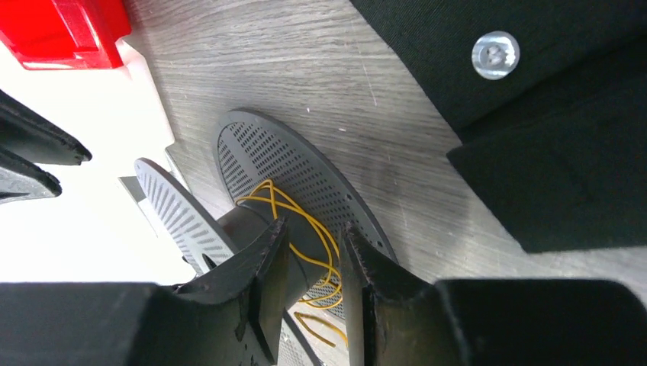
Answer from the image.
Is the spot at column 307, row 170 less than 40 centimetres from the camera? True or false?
true
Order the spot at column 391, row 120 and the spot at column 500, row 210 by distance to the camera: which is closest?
spot at column 500, row 210
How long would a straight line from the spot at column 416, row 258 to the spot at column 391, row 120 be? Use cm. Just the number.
7.4
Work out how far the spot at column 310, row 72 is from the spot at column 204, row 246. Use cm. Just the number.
10.8
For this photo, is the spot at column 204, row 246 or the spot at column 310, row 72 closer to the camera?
spot at column 310, row 72
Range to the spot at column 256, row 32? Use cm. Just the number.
15.5
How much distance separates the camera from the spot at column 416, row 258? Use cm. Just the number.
16.3
